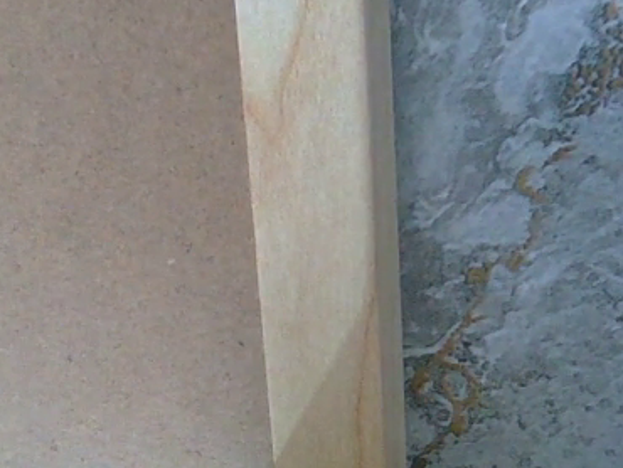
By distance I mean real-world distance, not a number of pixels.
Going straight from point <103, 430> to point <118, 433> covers 0.1 in.
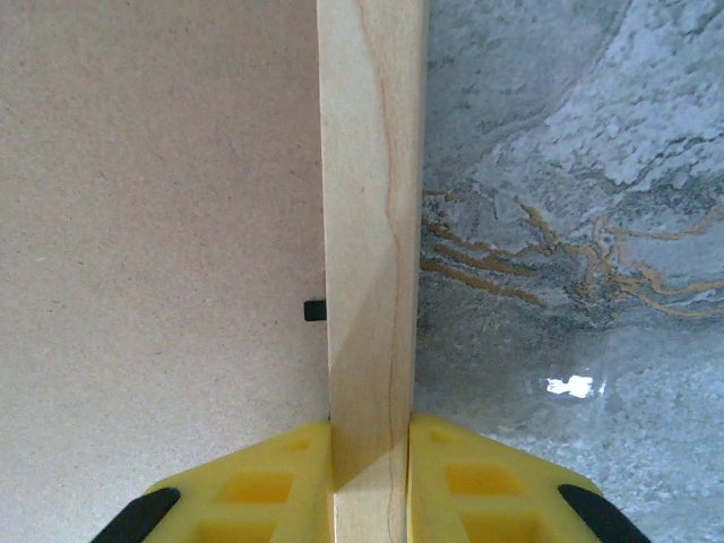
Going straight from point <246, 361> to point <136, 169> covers 1.9 in.
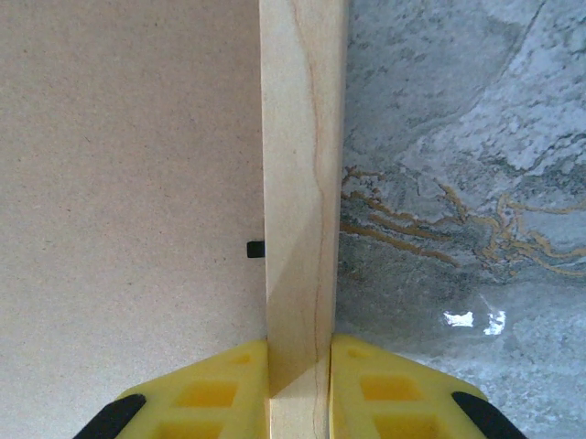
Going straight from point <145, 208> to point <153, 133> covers 0.8 in.
